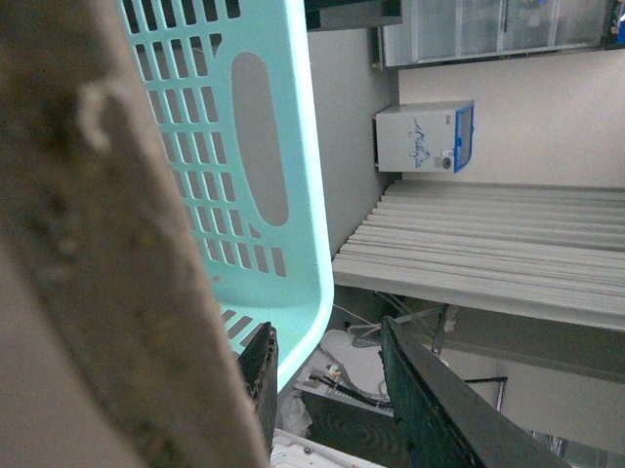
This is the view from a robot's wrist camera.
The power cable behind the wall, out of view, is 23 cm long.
**What distance separates the point at x=200, y=65 from the camera? A rough figure will do. Tell me briefly.**
Estimated at 258mm.

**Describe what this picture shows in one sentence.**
A sideways view from a gripper camera shows a blurry brown object close to the lens, a mint-green plastic basket with rows of slots, dark gripper fingers, and pale panels and equipment in the background.

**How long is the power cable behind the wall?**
23 cm

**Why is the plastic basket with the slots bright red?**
The basket isn't red; it is a pale mint green.

**please estimate depth for the point at x=37, y=355
A rough figure will do. Tell me briefly.**
Looks like 47mm.

**Is the blurred brown mass at pixel x=87, y=244 further away from the camera than the point at x=303, y=335?**
no

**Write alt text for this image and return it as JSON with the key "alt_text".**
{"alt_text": "Close-up from a gripper camera of a mint-green slotted basket beside a blurry brown object, with dark gripper fingers at the bottom edge."}

